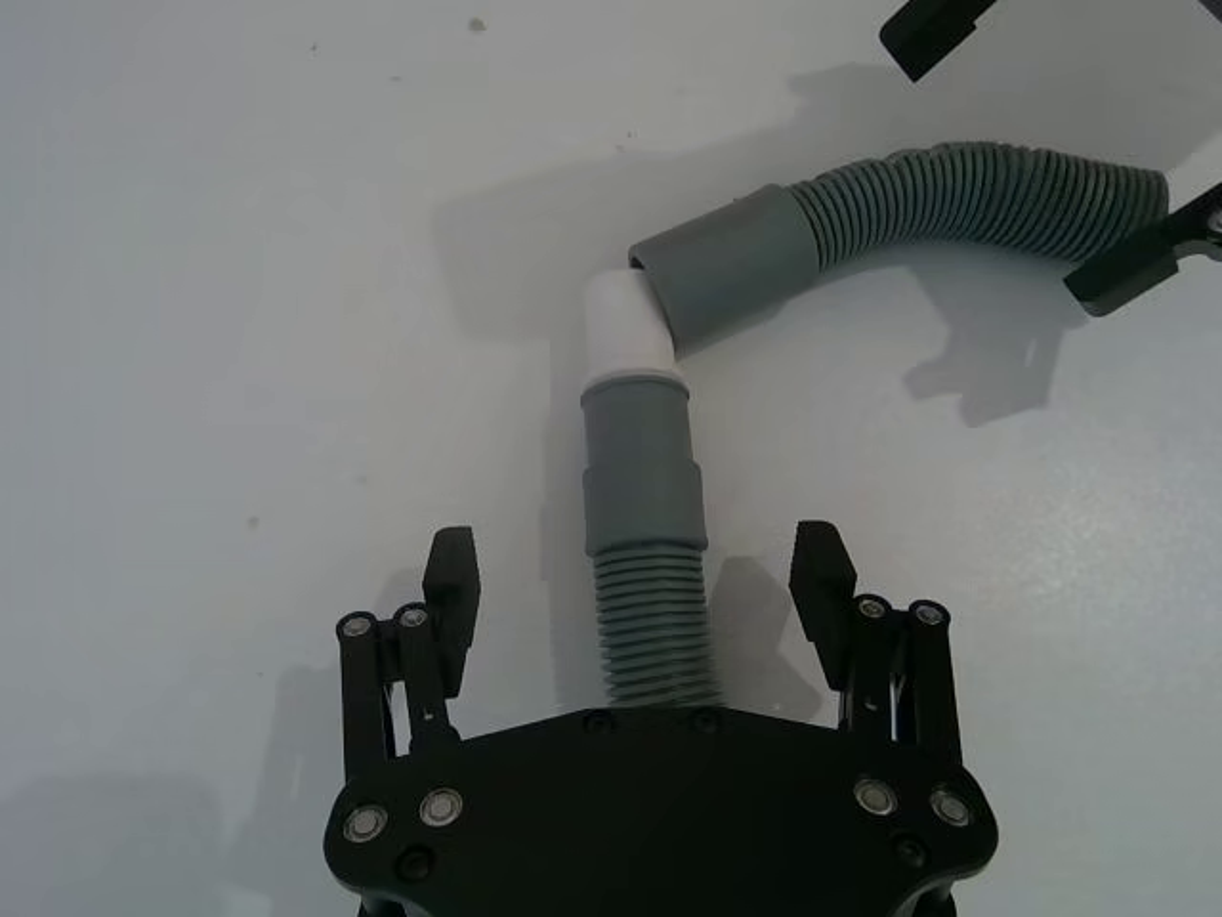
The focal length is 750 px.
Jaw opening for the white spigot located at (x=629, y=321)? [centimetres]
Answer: Around 1.6 cm
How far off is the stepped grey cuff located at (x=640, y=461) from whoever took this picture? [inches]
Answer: Around 5.0 in
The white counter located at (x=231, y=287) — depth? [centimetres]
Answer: Around 15.5 cm
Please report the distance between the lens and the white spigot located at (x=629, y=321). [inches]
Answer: Around 5.6 in
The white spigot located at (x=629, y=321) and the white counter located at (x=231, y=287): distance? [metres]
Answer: Around 0.084 m
